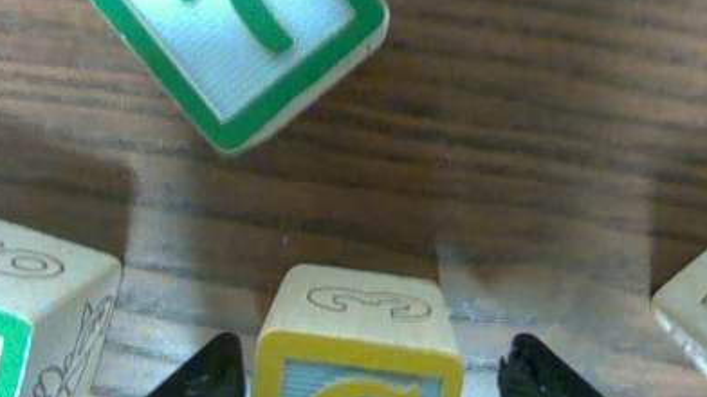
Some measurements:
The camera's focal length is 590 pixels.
Operator: i need the depth for the spot at (229, 287)
[metres]
Robot: 0.11 meters
Operator: Any idea how far the spot at (266, 152) is from the spot at (473, 325)? [metres]
Robot: 0.05 meters
Operator: How far back from the lens is the spot at (266, 152)? [metres]
Robot: 0.11 meters
Operator: If I drew a straight line from the spot at (229, 287) to the spot at (156, 365), how long would it be? [metres]
Robot: 0.02 meters
Operator: Tell me the distance from the viewpoint to the spot at (105, 275). [metres]
Robot: 0.11 meters
